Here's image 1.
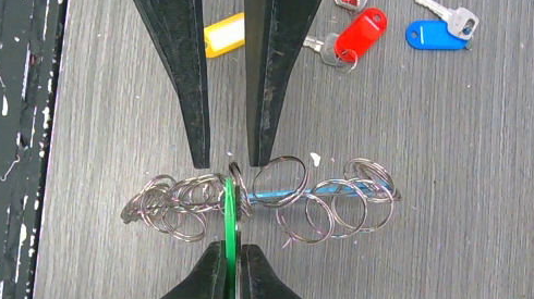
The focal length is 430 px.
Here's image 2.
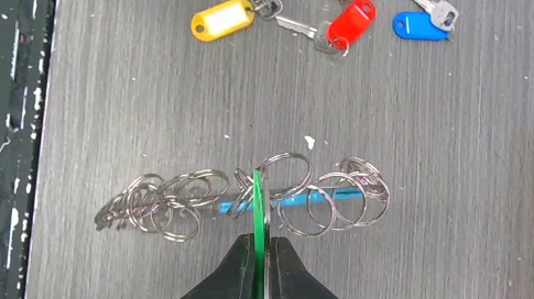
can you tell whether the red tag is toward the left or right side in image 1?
right

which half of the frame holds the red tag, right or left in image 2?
right

